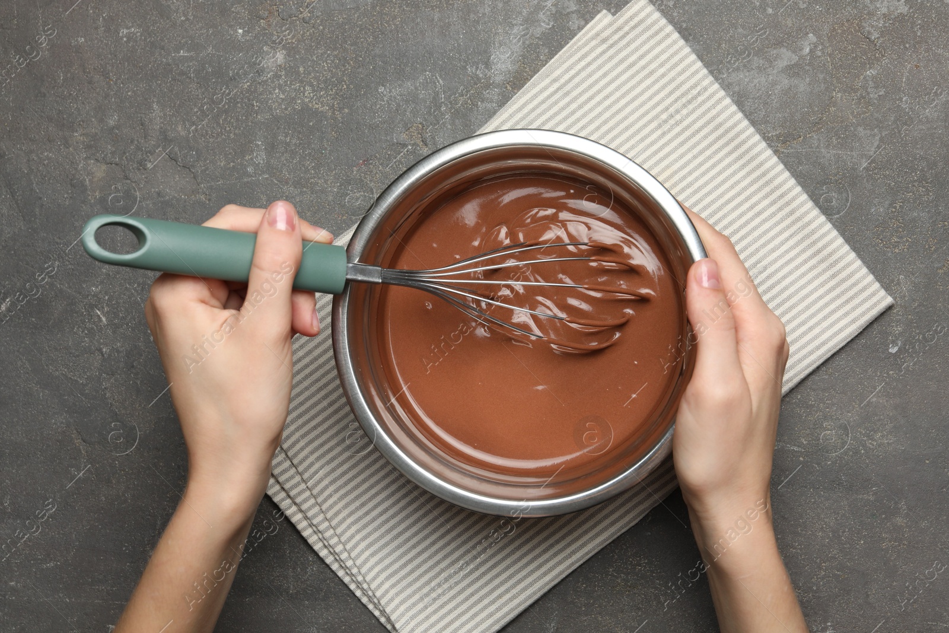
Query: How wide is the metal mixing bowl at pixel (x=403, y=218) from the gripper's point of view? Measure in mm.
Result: Just about 204mm.
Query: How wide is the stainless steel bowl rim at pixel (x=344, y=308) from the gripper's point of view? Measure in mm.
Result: Just about 202mm.
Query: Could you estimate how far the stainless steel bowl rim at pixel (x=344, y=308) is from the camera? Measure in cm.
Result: Looks like 44.0cm.
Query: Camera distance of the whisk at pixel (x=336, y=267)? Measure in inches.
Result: The camera is 16.6in from the whisk at pixel (x=336, y=267).
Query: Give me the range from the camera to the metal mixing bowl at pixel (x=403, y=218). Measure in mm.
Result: 464mm, roughly.
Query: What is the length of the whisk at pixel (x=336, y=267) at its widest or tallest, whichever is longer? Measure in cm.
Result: close to 27.7cm
